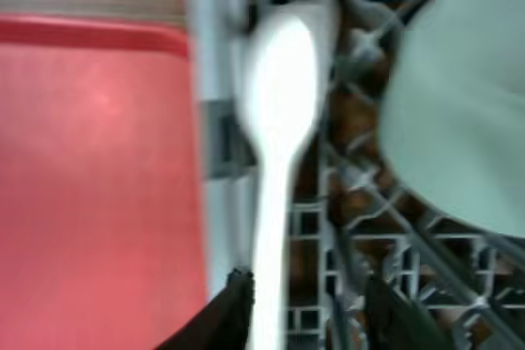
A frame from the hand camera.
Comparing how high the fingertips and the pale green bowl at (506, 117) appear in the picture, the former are lower.
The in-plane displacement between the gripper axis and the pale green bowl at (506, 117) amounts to 71 millimeters right and 43 millimeters up.
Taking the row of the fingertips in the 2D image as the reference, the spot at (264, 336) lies below it.
